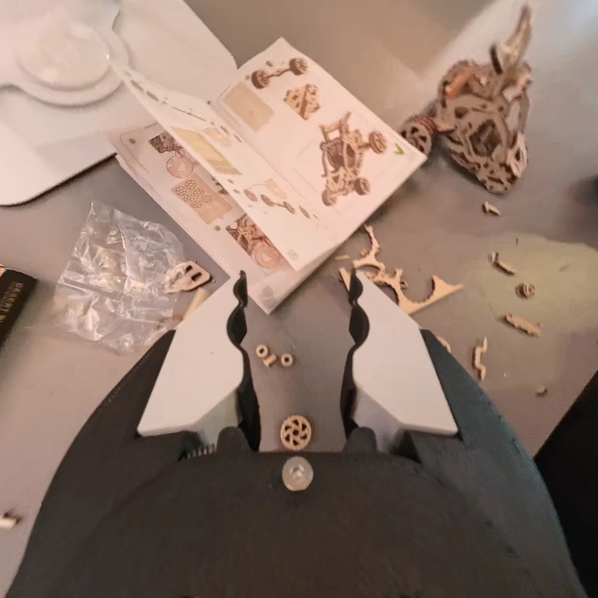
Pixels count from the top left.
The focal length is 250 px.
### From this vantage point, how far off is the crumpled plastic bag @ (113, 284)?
17.8 centimeters, roughly.

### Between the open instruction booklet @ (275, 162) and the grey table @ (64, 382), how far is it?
Around 21.8 centimeters.

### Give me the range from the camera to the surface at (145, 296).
18.0 centimeters.

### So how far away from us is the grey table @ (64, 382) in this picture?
16.4 centimeters from the camera.

